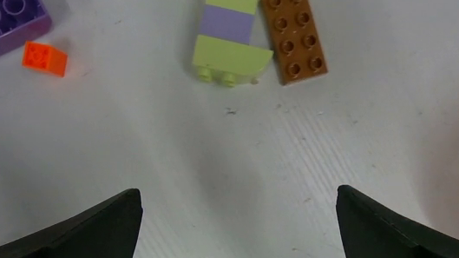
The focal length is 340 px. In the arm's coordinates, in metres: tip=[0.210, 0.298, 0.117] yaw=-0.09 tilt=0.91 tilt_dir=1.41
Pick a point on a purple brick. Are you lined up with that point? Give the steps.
Purple brick: at (223, 23)
Going straight down, the gripper lands at: (230, 181)
Gap right in the image ≈ -0.006 m
Gap up in the image ≈ 0.099 m
Image right, in the arm's axes = (cos(yaw), sin(yaw)) = (cos(-0.09), sin(-0.09)) = (0.996, -0.090)
Image up, in the arm's axes = (-sin(yaw), cos(yaw)) = (0.090, 0.996)
Move = gap right × image right + gap up × image up = -0.006 × (0.996, -0.090) + 0.099 × (0.090, 0.996) = (0.003, 0.099) m
Goal = tip + move = (0.210, 0.298) + (0.003, 0.099) = (0.213, 0.397) m
Length of the move = √(0.003² + 0.099²) = 0.099 m
Lined up (within 0.02 m)? 0.099 ≥ 0.02, so no
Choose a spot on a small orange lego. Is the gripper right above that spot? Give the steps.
Small orange lego: at (43, 58)
Going straight down, the gripper lands at: (230, 181)
Gap right in the image ≈ -0.119 m
Gap up in the image ≈ 0.080 m
Image right, in the arm's axes = (cos(yaw), sin(yaw)) = (cos(-0.09), sin(-0.09)) = (0.996, -0.090)
Image up, in the arm's axes = (-sin(yaw), cos(yaw)) = (0.090, 0.996)
Move = gap right × image right + gap up × image up = -0.119 × (0.996, -0.090) + 0.080 × (0.090, 0.996) = (-0.111, 0.090) m
Goal = tip + move = (0.210, 0.298) + (-0.111, 0.090) = (0.099, 0.388) m
Length of the move = √((-0.111)² + 0.090²) = 0.143 m
Lined up (within 0.02 m)? 0.143 ≥ 0.02, so no
